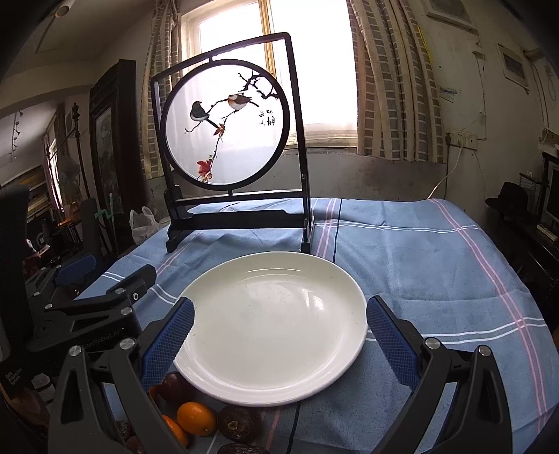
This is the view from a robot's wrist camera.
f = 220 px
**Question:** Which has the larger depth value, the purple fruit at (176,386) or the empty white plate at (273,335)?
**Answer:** empty white plate

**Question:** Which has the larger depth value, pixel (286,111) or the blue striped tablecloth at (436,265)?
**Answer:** pixel (286,111)

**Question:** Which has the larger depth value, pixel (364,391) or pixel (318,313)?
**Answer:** pixel (318,313)

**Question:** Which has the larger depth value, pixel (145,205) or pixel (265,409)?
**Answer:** pixel (145,205)

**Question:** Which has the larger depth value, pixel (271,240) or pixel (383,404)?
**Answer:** pixel (271,240)

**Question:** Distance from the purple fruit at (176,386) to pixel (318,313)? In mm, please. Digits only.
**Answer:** 199

